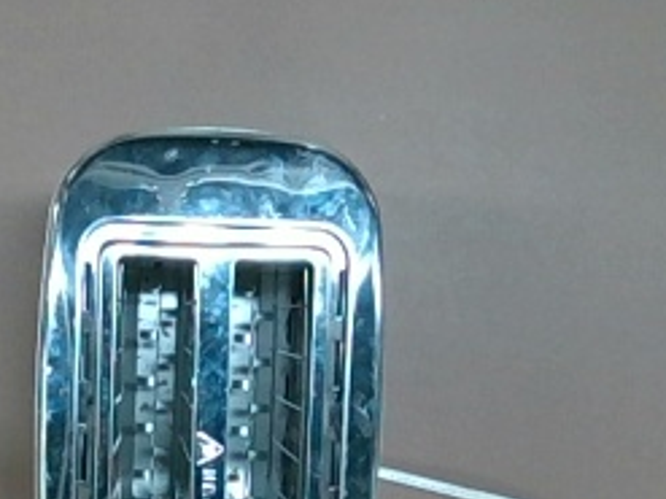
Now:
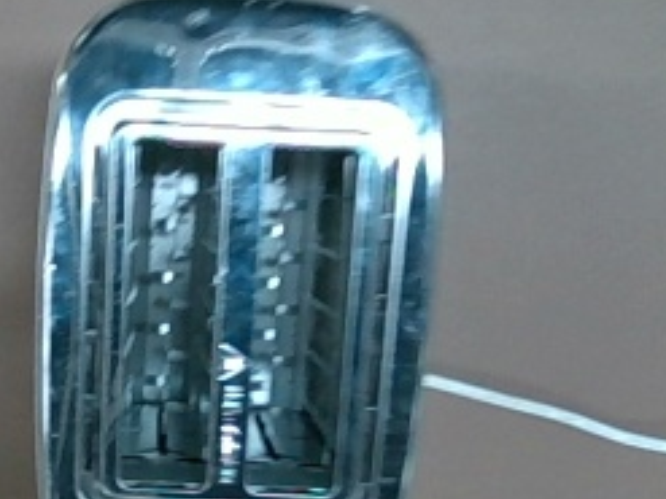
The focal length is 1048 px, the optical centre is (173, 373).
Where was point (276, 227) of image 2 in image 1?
[247, 337]
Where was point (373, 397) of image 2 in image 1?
[333, 478]
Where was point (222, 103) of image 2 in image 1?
[193, 225]
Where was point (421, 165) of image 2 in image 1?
[368, 276]
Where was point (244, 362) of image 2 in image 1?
[218, 449]
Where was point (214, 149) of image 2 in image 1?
[189, 267]
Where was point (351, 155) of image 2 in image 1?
[307, 268]
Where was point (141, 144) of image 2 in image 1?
[125, 262]
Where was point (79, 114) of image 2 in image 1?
[71, 236]
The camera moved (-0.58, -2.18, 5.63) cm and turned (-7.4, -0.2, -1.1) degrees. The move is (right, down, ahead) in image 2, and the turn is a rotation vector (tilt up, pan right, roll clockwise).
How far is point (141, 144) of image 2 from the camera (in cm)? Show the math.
Match in image 1: (125, 262)
Lens distortion: small
With the camera's turn undone = (125, 262) rotated by (7.4, 0.2, 1.1) degrees = (131, 122)
Disparity in y = 122 - 144 = -22 px
Pixels from centre = 122 - 373 = -251 px
Depth = (focal length * move down - pixels from centre * move ahead) / disparity = (1048 * (-2.18) - (-251) * 5.63) / (-22) = (-2284.64 - (-1413.13)) / (-22) = -871.51 / (-22) = 39.6 cm
